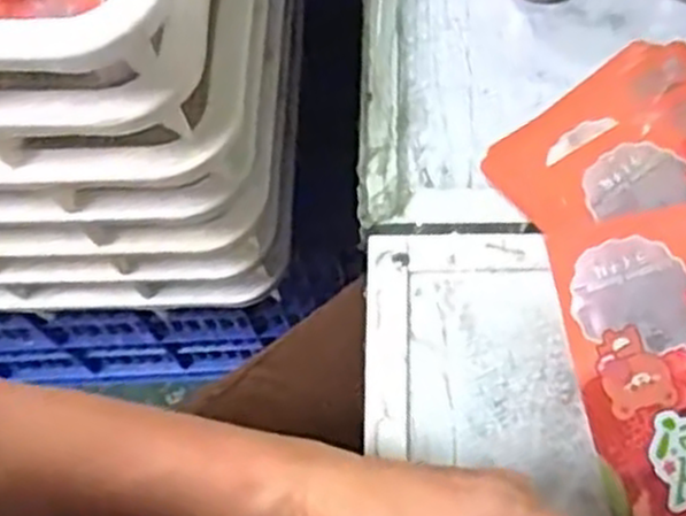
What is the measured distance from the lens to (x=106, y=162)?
53.7cm

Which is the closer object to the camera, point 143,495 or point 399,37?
point 143,495

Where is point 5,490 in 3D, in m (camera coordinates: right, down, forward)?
(-0.144, 0.099, 0.407)

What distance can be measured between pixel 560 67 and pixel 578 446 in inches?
10.31

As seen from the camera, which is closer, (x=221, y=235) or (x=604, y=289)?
(x=604, y=289)

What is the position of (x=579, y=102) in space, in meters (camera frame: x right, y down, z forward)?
(0.159, -0.104, 0.591)

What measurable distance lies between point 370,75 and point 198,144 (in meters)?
0.15

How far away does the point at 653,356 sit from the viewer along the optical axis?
1.671 feet

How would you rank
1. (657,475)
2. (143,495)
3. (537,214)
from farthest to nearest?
(537,214) > (657,475) > (143,495)

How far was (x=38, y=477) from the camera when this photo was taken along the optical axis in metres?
0.41

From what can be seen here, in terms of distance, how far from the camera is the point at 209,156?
53.6 cm

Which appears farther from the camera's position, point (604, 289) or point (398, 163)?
point (398, 163)

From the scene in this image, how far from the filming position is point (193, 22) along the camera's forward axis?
0.49 m

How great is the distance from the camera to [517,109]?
604 millimetres

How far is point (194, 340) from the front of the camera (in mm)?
1068

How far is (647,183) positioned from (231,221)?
0.28m

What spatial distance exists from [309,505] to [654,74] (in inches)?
14.97

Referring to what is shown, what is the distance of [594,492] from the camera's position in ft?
1.65

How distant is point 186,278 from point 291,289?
0.24 m

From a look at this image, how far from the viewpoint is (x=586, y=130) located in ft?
1.90

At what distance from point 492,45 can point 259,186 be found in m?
0.19

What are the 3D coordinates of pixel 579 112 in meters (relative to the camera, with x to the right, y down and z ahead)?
(0.158, -0.097, 0.587)

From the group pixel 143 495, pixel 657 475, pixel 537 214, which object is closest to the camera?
pixel 143 495
